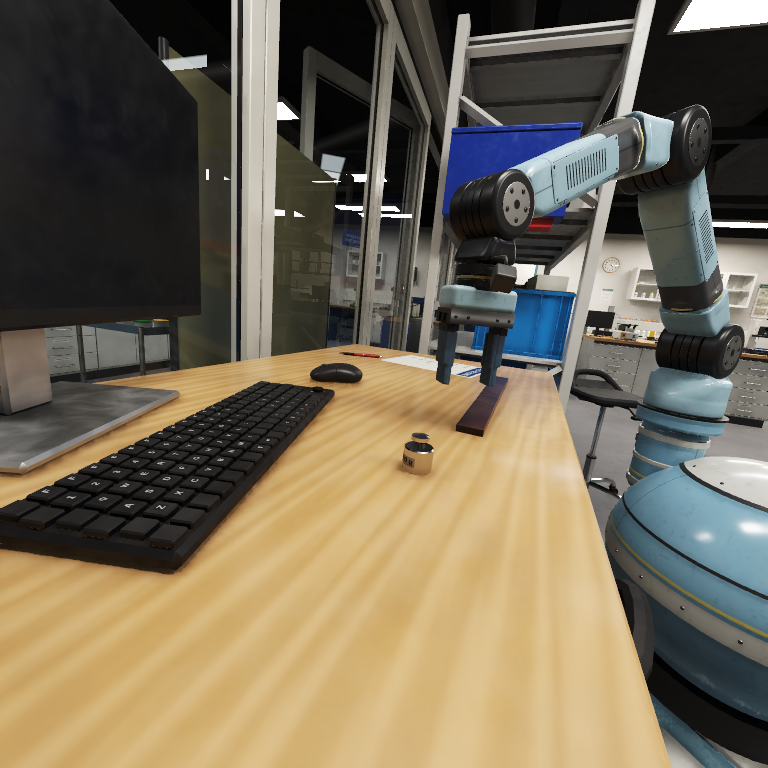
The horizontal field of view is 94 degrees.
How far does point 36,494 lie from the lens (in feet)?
0.826

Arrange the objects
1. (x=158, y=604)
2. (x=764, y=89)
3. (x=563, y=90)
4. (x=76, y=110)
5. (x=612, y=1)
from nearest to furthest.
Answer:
(x=158, y=604)
(x=76, y=110)
(x=563, y=90)
(x=612, y=1)
(x=764, y=89)

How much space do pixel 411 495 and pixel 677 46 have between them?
453.6 cm

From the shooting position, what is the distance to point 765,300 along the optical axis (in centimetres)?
656.6

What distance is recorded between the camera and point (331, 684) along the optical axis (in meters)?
0.166

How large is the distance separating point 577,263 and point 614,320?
9.589 feet

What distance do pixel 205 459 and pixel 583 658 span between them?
12.33 inches

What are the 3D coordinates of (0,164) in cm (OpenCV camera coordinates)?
(-33.7, -19.3, 31.3)

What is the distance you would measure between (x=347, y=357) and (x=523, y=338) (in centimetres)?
82.2

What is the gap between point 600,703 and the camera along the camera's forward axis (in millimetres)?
170

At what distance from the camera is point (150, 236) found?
1.737 feet

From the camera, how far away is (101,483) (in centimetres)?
27.3

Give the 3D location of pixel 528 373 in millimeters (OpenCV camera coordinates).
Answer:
(459, -33, 1132)

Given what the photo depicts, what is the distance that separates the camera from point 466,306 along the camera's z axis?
1.530ft

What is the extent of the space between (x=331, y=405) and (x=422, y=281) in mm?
8253

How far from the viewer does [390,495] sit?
1.097 ft

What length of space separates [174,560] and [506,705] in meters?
0.197

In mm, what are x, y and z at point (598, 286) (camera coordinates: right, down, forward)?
(4417, -2008, 7340)

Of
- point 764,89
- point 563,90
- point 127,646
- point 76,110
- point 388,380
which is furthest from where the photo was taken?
point 764,89

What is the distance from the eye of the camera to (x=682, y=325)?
0.834 m

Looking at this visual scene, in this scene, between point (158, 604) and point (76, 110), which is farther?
point (76, 110)

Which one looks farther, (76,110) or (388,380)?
(388,380)

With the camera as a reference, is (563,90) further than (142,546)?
Yes
